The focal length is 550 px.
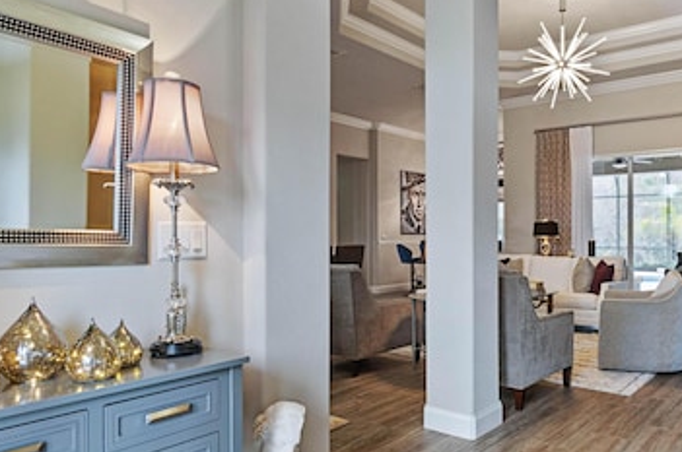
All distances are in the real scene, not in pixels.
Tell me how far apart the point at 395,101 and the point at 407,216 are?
2660 mm

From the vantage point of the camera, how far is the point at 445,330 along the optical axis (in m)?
3.20

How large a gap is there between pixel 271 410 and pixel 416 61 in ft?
18.8

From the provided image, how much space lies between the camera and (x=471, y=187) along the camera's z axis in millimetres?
3114

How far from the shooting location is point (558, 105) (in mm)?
8072

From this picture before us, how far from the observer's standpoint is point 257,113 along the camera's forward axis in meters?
2.05

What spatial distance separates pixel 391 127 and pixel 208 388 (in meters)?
9.02

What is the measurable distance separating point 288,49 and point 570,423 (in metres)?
2.68

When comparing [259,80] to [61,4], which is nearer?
[61,4]

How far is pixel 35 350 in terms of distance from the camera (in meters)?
1.50

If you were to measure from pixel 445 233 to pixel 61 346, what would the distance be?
2168 millimetres

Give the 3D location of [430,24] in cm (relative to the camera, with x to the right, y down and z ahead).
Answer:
(57, -123, 338)

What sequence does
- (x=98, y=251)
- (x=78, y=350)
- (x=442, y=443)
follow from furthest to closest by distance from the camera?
(x=442, y=443) > (x=98, y=251) > (x=78, y=350)

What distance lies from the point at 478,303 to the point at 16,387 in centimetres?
233

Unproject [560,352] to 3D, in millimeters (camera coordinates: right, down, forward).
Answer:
(1592, 913, 3768)

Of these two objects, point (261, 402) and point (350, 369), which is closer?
point (261, 402)

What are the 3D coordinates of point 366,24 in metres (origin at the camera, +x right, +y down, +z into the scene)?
(0.31, -2.18, 6.09)

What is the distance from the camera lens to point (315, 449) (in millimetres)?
2207

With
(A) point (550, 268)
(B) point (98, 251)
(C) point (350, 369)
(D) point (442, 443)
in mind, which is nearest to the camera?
(B) point (98, 251)

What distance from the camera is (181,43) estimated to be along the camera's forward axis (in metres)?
1.97

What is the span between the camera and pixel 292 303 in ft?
6.84

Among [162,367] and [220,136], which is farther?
[220,136]

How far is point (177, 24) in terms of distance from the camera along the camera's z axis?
1966 millimetres
